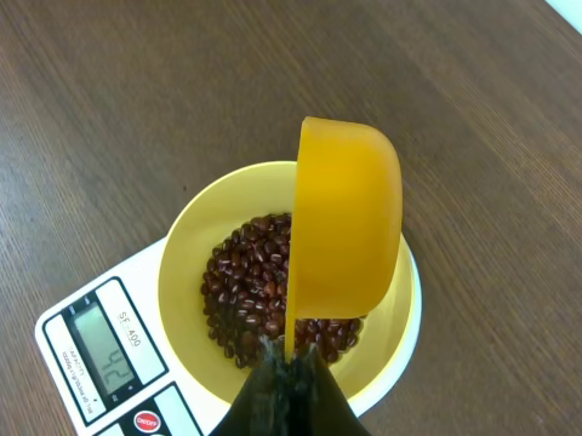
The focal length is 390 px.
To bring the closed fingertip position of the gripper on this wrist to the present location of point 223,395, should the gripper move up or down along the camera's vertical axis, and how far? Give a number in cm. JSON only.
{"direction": "down", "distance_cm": 4.3}

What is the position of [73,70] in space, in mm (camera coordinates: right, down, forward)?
(-177, -120, 320)

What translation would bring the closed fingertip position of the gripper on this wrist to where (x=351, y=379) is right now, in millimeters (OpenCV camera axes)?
(27, 41, 89)

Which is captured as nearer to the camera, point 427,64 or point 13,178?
point 13,178

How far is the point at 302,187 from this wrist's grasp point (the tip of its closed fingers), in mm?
44

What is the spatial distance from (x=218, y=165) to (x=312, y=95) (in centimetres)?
9.5

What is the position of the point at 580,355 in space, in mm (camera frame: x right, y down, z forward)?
(190, 91, 254)

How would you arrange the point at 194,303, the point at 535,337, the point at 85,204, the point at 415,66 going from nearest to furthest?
1. the point at 194,303
2. the point at 535,337
3. the point at 85,204
4. the point at 415,66

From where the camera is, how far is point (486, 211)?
28.6 cm

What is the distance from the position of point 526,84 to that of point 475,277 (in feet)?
0.579

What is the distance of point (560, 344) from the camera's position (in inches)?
10.08

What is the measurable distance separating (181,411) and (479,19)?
15.20 inches

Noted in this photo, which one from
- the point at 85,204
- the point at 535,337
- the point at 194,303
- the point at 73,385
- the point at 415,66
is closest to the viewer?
the point at 194,303

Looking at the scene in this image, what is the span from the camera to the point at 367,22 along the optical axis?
342mm

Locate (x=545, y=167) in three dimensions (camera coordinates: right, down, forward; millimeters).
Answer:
(196, -39, 298)

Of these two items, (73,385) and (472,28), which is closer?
(73,385)

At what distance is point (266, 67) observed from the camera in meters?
0.324

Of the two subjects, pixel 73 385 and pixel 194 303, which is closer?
pixel 194 303

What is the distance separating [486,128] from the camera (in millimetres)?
309

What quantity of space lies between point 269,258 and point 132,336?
96 mm

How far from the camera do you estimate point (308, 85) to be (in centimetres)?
31.9

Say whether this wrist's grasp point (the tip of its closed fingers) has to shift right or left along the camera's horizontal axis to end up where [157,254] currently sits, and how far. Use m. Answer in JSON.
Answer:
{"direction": "left", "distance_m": 0.085}

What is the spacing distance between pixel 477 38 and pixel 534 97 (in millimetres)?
72

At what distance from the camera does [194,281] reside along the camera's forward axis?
0.208m

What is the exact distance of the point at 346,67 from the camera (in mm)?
326

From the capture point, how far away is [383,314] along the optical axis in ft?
0.661

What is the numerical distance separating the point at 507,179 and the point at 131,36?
0.326m
